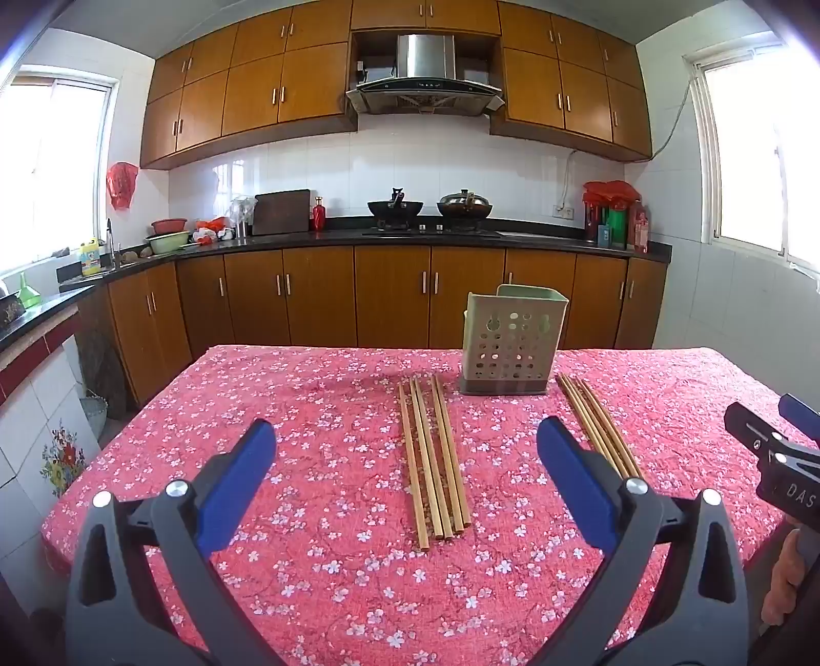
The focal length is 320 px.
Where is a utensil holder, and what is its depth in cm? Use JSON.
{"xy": [513, 341], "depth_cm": 40.0}
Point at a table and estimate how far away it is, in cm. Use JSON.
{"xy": [287, 410], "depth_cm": 38.3}
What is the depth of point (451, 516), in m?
0.24
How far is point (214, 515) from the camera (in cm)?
6.2
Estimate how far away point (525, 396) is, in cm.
42.8
